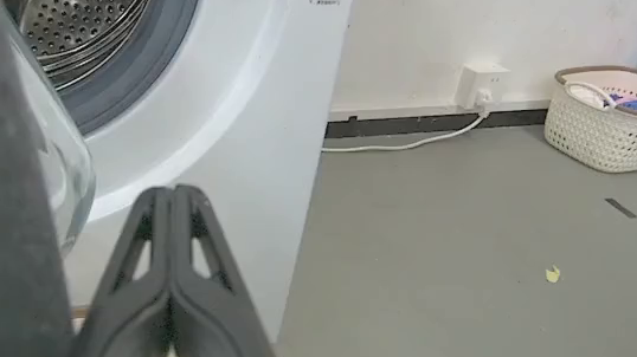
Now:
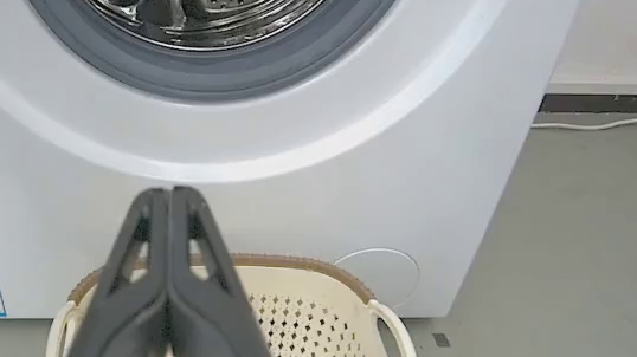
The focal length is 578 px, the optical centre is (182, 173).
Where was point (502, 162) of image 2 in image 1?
[301, 189]
